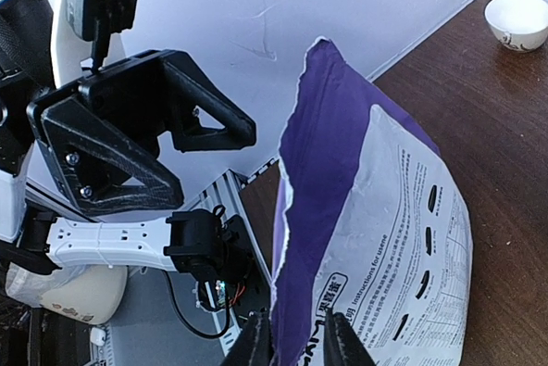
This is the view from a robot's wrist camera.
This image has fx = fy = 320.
What's the left-right separation from the fingertips to the bag located at column 373, row 243 (inches)?
Answer: right 1.6
Along the direction of approach, how far does the bag located at column 373, row 243 lie ahead of the tips (inches)? Just the number.
Answer: 2.4
